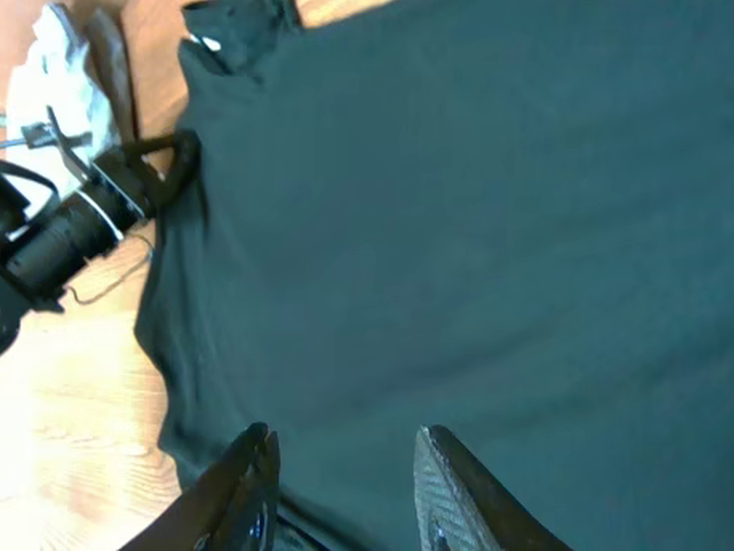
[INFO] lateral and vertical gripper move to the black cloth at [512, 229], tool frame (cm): 9.4 to the right, then 3.6 down
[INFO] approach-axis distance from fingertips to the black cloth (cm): 20.7
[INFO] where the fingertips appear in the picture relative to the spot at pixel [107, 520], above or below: above
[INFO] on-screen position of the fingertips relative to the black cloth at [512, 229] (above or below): below
